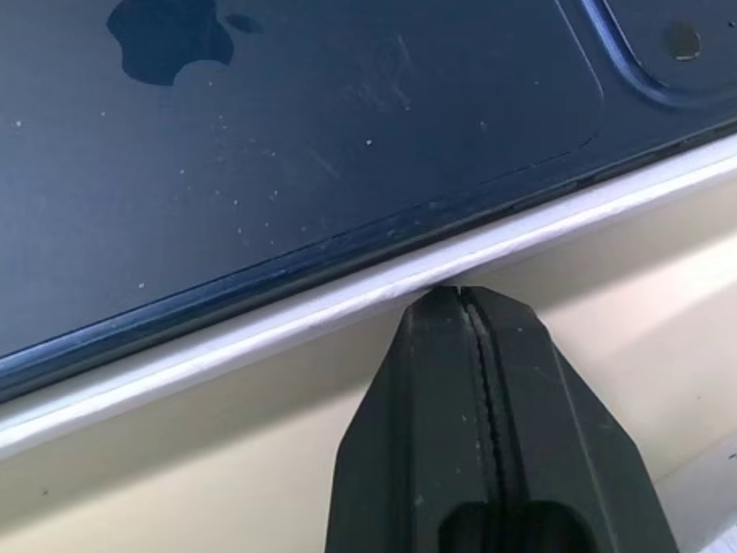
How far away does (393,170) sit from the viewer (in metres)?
0.087

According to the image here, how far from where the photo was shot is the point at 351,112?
8.8 centimetres

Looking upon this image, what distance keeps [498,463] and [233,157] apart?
0.052 meters

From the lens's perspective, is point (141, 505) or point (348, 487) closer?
point (348, 487)

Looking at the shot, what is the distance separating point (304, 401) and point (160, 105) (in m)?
0.046

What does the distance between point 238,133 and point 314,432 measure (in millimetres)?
44

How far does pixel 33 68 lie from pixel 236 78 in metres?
0.027

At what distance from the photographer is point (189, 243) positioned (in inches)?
3.28

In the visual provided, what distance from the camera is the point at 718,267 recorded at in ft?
0.376

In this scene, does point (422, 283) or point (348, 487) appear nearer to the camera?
point (348, 487)

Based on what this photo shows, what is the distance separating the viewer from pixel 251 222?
3.33 inches

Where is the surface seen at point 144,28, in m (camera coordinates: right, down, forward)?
(-0.031, -0.034, 0.088)

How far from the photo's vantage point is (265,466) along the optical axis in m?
0.096

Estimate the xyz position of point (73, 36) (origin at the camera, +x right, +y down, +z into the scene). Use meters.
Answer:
(-0.040, -0.033, 0.088)

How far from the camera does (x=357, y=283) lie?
0.088 m

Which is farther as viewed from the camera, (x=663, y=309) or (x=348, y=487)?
(x=663, y=309)

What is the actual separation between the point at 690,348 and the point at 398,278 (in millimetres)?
62

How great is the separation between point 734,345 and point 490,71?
71mm

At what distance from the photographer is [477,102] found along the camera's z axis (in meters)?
0.091

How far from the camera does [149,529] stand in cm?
9.7

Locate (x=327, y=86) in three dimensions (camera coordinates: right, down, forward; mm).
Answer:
(-6, -26, 88)
